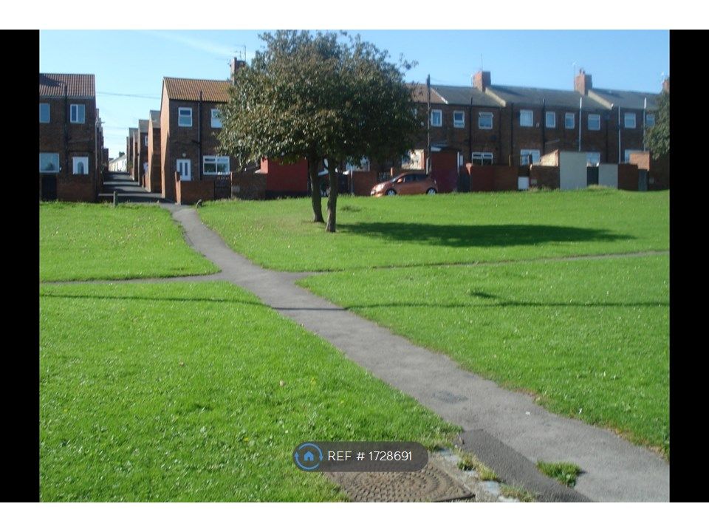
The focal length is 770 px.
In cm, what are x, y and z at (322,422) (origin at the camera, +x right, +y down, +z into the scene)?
(-22, 106, 522)

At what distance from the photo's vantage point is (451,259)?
18734 millimetres

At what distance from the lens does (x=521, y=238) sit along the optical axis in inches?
910

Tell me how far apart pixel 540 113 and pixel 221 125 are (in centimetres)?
1421

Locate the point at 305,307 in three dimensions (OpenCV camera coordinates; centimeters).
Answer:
(-79, 66, 1239)

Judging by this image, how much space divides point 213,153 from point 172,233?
5.49m

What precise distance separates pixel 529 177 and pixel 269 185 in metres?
12.1

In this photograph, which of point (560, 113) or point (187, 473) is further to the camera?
point (560, 113)

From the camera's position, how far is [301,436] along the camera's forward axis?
5.01 m

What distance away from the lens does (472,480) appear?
487 centimetres

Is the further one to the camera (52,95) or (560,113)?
(560,113)

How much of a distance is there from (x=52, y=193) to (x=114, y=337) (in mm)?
4516

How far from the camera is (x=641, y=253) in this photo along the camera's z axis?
53.2 feet

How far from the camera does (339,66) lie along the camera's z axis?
21734mm

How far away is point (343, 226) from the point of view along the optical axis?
2656cm

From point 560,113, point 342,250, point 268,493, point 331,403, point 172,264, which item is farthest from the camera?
point 342,250

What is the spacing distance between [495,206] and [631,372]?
2626cm

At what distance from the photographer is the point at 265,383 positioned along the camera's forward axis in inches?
245

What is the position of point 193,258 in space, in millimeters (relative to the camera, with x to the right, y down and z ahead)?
(-3908, -171, 18672)

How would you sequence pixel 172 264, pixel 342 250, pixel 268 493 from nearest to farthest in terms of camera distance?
pixel 268 493 < pixel 172 264 < pixel 342 250

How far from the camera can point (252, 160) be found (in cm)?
2494

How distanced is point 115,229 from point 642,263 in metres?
14.4

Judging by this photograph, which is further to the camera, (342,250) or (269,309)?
(342,250)
